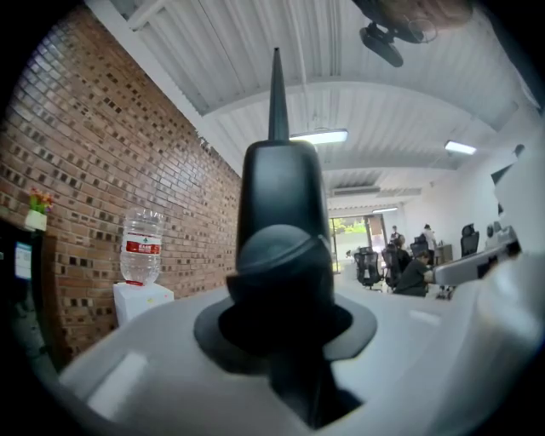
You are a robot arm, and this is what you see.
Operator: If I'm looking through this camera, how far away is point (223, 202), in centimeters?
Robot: Approx. 156.3 centimeters
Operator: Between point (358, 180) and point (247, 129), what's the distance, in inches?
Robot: Approx. 97.8 inches
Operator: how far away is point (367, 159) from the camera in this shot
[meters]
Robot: Approx. 1.889 meters
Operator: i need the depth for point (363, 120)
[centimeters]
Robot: Approx. 126.4 centimeters
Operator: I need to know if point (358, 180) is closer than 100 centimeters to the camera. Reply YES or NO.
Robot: NO
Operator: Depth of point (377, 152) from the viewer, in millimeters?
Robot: Approx. 1737 millimeters
